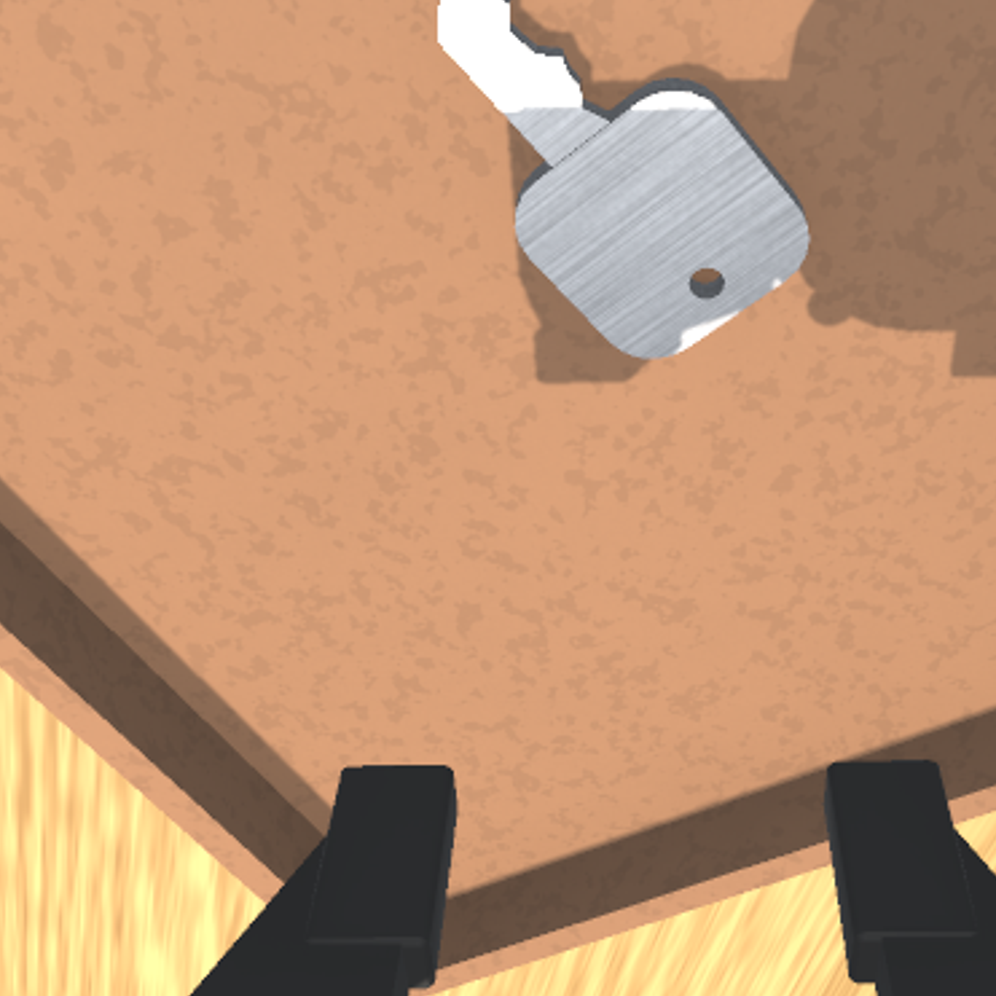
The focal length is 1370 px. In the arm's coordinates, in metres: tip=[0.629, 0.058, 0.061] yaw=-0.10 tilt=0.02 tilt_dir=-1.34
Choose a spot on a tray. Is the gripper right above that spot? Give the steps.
Tray: pixel (750, 549)
Where the gripper would land: (635, 477)
Gap right in the picture ≈ 0.015 m
Gap up in the picture ≈ -0.012 m
Picture right, in the arm's axes = (cos(yaw), sin(yaw)) = (cos(-0.10), sin(-0.10)) = (0.995, -0.100)
Picture up, in the arm's axes = (-sin(yaw), cos(yaw)) = (0.100, 0.995)
Move = gap right × picture right + gap up × picture up = 0.015 × (0.995, -0.100) + (-0.012) × (0.100, 0.995) = (0.014, -0.013) m
Goal = tip + move = (0.629, 0.058) + (0.014, -0.013) = (0.643, 0.045) m
Distance to move = √(0.014² + (-0.013)²) = 0.019 m
Lined up (within 0.02 m)? 0.019 < 0.02, so yes
